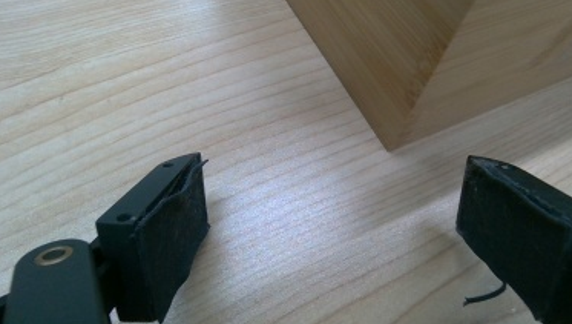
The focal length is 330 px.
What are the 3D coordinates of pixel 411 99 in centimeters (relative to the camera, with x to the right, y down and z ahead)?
(3.7, -1.9, 9.7)

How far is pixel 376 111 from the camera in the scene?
11.6 centimetres

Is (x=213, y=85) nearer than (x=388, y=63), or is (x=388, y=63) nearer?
(x=388, y=63)

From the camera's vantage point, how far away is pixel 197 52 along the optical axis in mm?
139

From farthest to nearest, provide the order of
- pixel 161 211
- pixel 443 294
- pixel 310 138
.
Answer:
pixel 310 138 > pixel 443 294 > pixel 161 211

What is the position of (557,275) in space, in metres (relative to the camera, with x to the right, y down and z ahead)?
(0.050, 0.021, 0.059)

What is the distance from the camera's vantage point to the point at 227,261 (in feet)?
0.329

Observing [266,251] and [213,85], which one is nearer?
[266,251]

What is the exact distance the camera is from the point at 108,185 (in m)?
0.112

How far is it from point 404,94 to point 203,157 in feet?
0.227

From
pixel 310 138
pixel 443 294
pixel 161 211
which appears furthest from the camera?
pixel 310 138

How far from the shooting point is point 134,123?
123 millimetres

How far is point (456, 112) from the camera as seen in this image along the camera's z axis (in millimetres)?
114

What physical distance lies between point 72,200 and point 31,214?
12 millimetres

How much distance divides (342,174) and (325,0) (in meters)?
0.065

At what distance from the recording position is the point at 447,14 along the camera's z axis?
0.076 metres

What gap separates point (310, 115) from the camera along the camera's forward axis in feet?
0.411

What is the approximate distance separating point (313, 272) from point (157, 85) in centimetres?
9.1

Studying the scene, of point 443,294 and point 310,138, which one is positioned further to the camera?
point 310,138

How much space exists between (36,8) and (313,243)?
0.513ft

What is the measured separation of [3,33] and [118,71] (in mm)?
54

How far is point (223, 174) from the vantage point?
114 millimetres

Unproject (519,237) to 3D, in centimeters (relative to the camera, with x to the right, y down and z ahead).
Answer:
(5.0, 1.6, 6.8)
